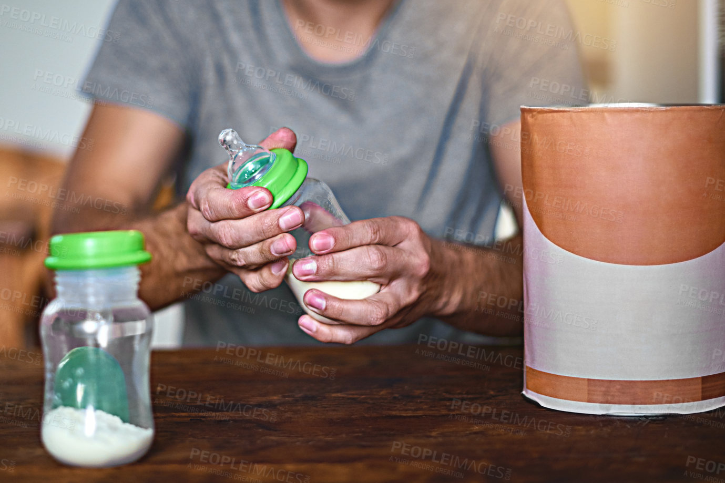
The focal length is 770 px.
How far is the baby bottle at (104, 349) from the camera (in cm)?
63.1
